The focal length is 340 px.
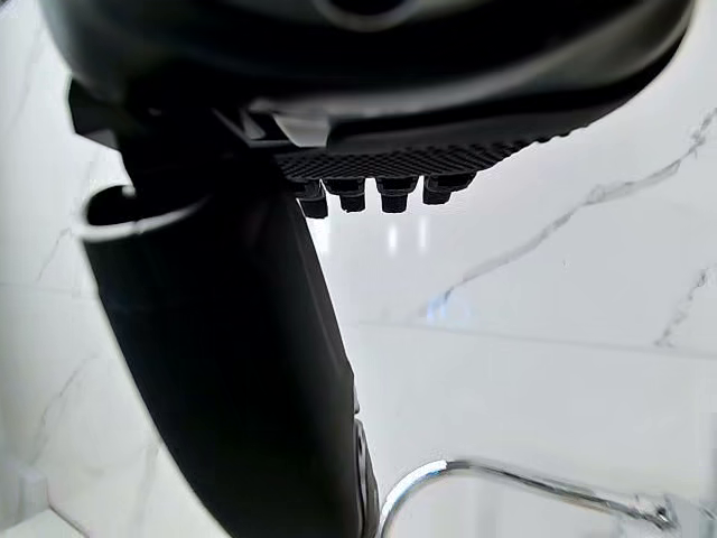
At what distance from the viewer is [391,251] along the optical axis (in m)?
0.45

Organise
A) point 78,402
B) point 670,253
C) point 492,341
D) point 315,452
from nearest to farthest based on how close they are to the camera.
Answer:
point 315,452, point 670,253, point 492,341, point 78,402

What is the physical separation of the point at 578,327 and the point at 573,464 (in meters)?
0.15

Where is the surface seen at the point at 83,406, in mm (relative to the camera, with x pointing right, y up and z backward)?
(-681, -316, -808)

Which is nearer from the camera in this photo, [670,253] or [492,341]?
[670,253]

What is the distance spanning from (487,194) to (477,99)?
36.1 centimetres

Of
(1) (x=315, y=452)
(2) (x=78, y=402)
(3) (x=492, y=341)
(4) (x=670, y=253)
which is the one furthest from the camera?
(2) (x=78, y=402)

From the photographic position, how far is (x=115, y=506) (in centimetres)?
78.0

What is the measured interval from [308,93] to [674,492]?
1.578ft

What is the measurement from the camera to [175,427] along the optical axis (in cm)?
5.4

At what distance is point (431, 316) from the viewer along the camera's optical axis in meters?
0.43

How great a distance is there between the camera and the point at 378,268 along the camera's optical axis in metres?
0.46

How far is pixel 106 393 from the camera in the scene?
74.4 centimetres

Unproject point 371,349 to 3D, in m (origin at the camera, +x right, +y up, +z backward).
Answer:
(0.009, -0.105, -0.476)

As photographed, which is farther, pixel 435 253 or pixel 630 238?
pixel 435 253

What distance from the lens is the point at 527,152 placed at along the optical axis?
0.36 metres

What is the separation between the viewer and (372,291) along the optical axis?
46.8cm

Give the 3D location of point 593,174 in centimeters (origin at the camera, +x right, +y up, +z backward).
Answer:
(22.7, 10.1, -33.5)

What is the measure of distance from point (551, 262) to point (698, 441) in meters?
0.21

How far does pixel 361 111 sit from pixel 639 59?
40mm

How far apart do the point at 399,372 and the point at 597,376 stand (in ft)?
0.74

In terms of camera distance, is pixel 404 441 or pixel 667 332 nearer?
pixel 667 332

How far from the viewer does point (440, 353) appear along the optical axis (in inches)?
16.89
